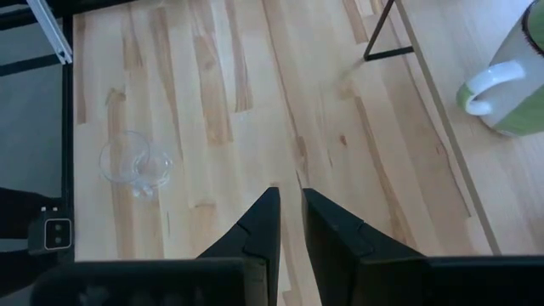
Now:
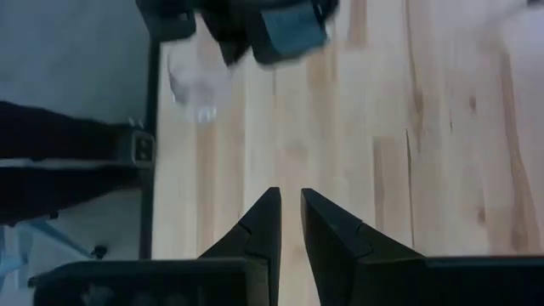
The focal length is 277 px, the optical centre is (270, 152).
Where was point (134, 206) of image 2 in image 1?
hidden
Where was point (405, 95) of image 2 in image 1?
[289, 142]
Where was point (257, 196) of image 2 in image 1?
[176, 257]
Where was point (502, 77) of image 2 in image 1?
[360, 115]
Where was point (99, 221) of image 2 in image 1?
out of view
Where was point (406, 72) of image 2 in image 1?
[287, 123]
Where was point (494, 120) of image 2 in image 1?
[361, 150]
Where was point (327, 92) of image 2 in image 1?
[225, 150]
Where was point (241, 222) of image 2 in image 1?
on the gripper
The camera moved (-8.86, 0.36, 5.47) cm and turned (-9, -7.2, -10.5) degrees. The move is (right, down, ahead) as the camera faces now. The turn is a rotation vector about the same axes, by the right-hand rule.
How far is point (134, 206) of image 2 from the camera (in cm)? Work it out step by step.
Same point in image 1: hidden, so can't triangulate
Depth by eye ≈ 41.1 cm
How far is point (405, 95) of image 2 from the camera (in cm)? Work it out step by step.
Same point in image 1: (289, 142)
Lens distortion: small
With the camera's turn undone = (289, 142) rotated by (9, 7.2, 10.5) degrees = (331, 105)
Shift in x = 331 - 405 = -74 px
Pixels from centre = 331 - 270 = 61 px
Depth = (focal length · move right - pixels from centre · move ahead) / shift = (277 · (-8.86) - 61 · 5.47) / (-74) = (-2454.22 - 333.67) / (-74) = -2787.89 / (-74) = 37.7 cm
